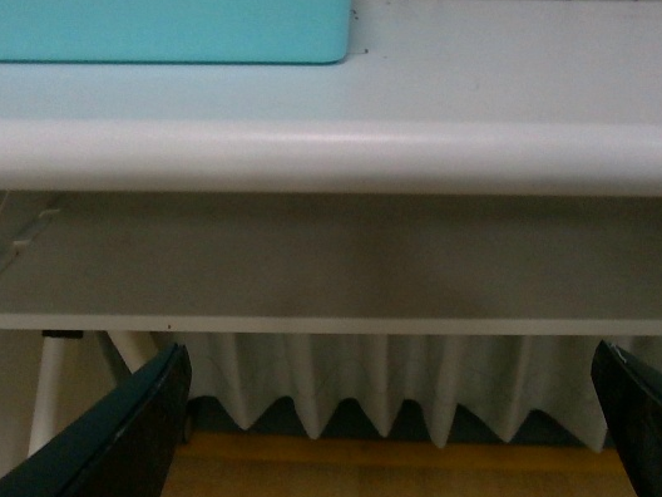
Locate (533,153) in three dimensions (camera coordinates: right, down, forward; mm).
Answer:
(79, -37, 193)

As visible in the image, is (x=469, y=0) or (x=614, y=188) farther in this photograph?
(x=469, y=0)

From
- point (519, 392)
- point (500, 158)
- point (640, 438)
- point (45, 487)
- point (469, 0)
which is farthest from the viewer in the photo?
point (519, 392)

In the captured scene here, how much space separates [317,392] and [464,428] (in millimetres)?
274

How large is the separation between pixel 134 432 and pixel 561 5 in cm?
58.0

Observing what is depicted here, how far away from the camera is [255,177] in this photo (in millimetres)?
195

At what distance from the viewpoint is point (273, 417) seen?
90.9 cm

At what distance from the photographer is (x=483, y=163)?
19.3 centimetres

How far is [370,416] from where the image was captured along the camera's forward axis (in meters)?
0.885

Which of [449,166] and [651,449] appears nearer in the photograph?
[651,449]

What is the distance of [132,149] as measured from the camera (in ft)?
0.637

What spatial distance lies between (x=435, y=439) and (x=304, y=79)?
2.538ft

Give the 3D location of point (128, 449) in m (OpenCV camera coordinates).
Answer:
(-0.031, 0.031, 0.077)

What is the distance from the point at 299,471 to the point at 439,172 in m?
0.789

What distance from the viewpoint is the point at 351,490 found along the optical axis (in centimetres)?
84.0

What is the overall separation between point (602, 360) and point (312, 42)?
23.0cm

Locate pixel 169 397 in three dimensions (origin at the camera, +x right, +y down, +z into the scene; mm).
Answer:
(-29, 27, 90)

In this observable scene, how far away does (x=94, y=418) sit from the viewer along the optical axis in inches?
3.01

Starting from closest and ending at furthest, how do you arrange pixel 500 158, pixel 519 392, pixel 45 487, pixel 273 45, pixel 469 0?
1. pixel 45 487
2. pixel 500 158
3. pixel 273 45
4. pixel 469 0
5. pixel 519 392

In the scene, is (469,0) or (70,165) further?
(469,0)

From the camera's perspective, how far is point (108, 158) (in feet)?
0.640

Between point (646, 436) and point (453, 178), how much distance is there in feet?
0.415

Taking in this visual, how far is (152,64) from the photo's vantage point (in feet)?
0.915
